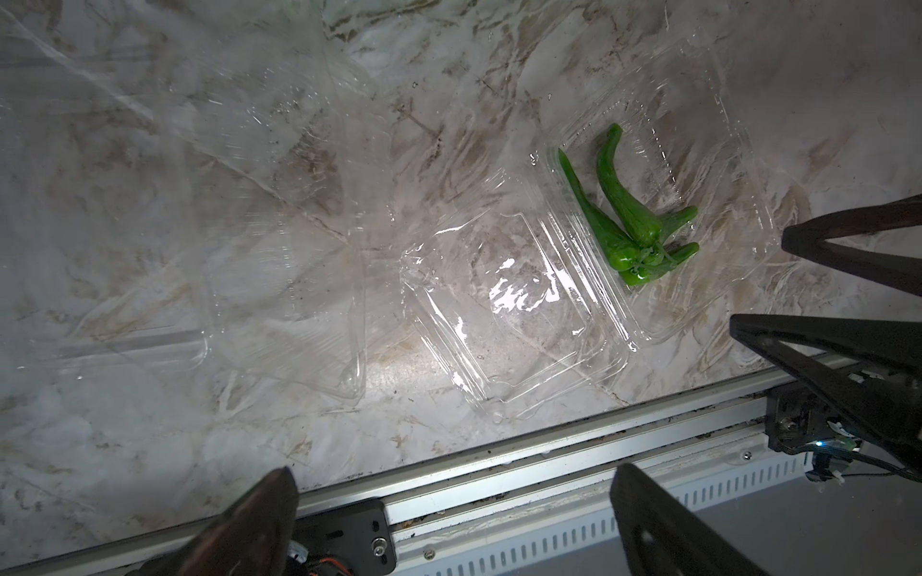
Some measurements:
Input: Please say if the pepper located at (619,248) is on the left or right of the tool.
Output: Right.
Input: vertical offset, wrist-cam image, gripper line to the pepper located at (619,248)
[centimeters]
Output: Up 0.6 cm.
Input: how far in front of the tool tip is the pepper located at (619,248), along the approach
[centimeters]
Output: 17.9 cm.
